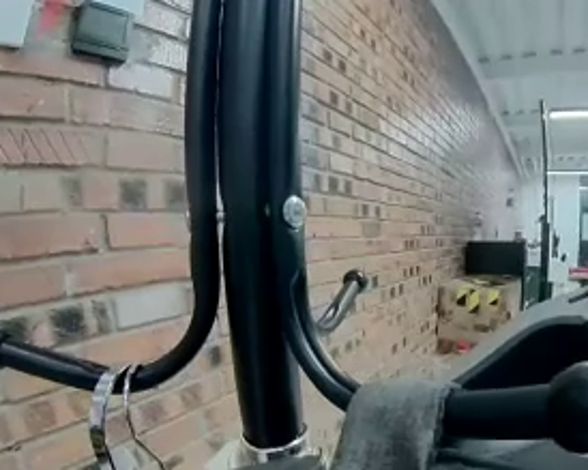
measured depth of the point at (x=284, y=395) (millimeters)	145
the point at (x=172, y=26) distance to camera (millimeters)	536
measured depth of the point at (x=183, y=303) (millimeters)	545
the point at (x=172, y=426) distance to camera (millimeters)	498
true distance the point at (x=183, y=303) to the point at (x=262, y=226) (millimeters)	454
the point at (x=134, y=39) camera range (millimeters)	488
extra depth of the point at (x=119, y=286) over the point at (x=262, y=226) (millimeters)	327
